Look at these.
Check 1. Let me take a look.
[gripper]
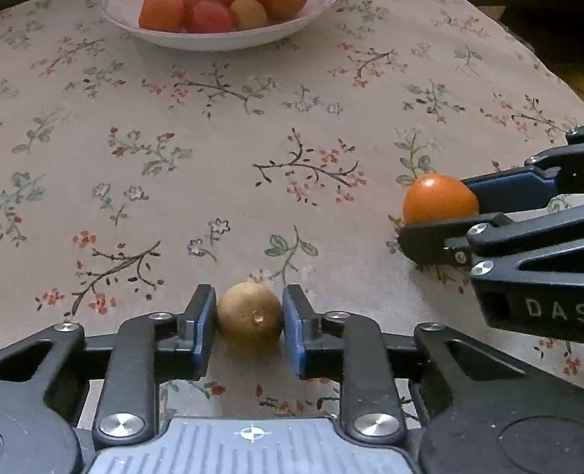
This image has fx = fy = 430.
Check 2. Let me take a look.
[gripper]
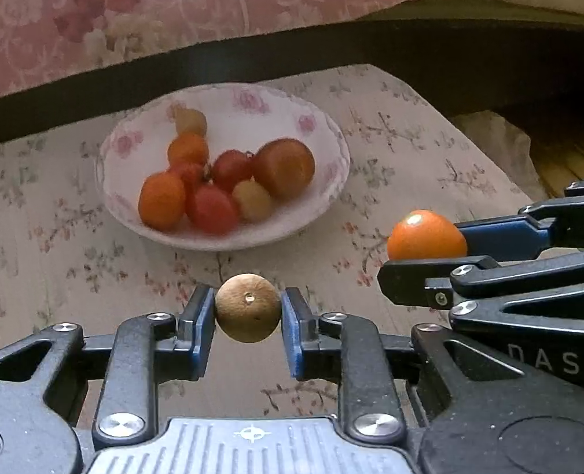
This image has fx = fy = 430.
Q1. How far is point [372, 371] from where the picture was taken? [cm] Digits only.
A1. 8.4

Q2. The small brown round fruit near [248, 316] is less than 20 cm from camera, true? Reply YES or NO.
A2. YES

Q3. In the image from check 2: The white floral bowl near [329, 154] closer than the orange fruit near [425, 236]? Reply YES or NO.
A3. NO

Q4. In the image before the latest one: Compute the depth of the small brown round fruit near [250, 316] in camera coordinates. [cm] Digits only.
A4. 14.4

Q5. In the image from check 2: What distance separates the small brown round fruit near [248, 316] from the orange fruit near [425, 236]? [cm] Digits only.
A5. 8.0

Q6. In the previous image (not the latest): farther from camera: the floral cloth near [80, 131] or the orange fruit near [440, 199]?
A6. floral cloth

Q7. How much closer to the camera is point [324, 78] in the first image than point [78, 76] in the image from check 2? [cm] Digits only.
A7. 7.1

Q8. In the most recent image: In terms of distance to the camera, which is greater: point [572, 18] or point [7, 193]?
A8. point [572, 18]

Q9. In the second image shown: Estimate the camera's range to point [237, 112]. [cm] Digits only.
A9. 36.2

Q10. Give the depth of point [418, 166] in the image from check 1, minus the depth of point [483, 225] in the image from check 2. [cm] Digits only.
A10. 5.3

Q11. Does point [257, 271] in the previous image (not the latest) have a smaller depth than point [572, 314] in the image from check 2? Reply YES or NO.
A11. NO

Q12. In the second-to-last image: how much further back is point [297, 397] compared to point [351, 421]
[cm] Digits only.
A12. 8.8

